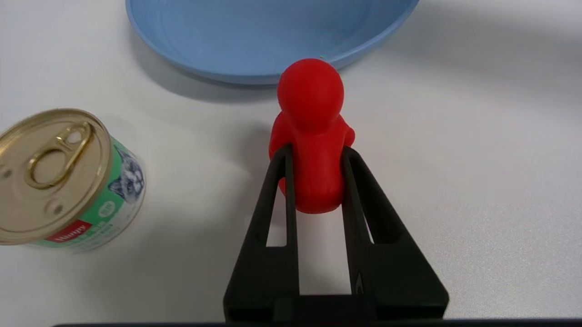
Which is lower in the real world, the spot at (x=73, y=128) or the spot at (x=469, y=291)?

the spot at (x=469, y=291)

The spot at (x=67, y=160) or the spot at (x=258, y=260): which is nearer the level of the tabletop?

the spot at (x=67, y=160)

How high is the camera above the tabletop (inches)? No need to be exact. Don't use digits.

six inches

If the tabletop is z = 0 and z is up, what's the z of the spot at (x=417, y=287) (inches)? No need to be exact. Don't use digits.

three inches

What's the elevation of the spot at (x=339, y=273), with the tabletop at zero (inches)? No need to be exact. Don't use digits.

zero inches

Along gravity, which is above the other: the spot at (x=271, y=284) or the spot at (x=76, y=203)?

the spot at (x=271, y=284)

